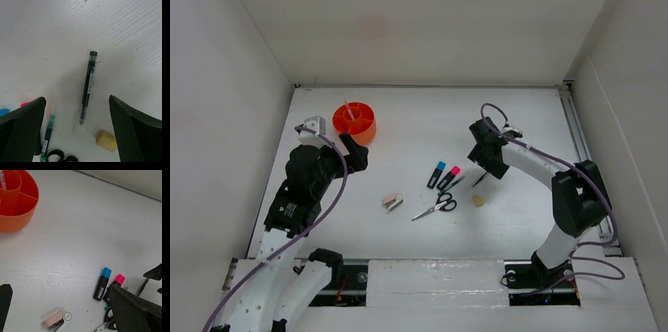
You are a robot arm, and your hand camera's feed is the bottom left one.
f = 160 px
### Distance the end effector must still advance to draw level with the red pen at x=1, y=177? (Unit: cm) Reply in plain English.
The gripper's remaining advance to be level with the red pen at x=1, y=177 is 27.9 centimetres.

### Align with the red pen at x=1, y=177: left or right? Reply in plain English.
Relative to my fingers, the red pen at x=1, y=177 is on my left.

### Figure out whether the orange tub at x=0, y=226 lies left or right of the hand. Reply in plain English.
To line up with the orange tub at x=0, y=226, the gripper must shift left.

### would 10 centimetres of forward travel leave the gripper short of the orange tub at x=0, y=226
Yes

